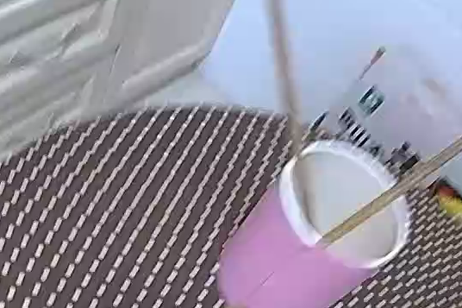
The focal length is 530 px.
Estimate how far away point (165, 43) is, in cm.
118.4
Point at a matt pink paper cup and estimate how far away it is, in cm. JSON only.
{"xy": [273, 270], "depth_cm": 30.8}
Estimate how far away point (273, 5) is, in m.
1.221
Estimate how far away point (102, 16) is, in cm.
88.7
